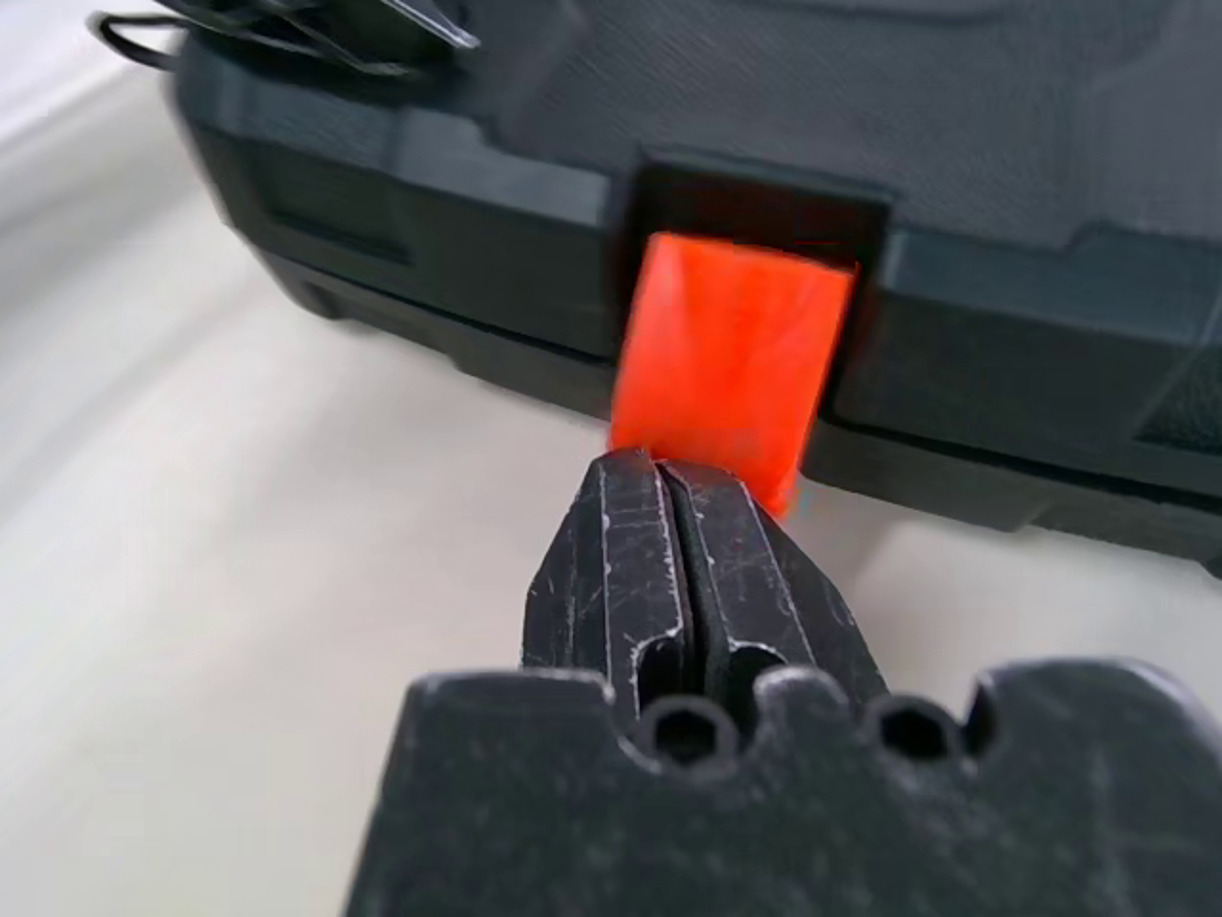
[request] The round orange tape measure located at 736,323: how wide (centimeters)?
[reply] 2.6 centimeters or so.
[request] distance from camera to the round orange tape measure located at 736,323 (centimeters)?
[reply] Maybe 9.8 centimeters.
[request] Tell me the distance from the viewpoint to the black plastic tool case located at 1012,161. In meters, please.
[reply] Looks like 0.098 meters.
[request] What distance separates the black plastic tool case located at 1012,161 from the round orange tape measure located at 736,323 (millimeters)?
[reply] Just about 42 millimeters.
